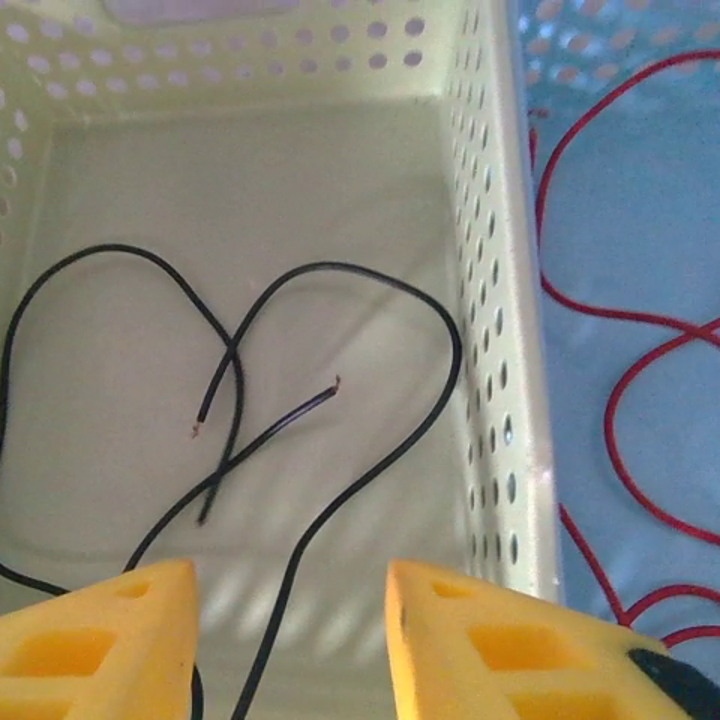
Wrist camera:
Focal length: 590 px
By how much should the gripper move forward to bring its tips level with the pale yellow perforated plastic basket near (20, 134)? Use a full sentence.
To be level with the pale yellow perforated plastic basket near (20, 134), the gripper must still advance 8.7 inches.
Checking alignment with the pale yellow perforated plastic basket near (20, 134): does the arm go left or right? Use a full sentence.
Compared with the jaws, the pale yellow perforated plastic basket near (20, 134) is off to the left.
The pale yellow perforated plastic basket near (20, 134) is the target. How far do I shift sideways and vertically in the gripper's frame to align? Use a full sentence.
The in-plane displacement from the gripper axis to the pale yellow perforated plastic basket near (20, 134) amounts to 4.8 inches left and 2.0 inches up.
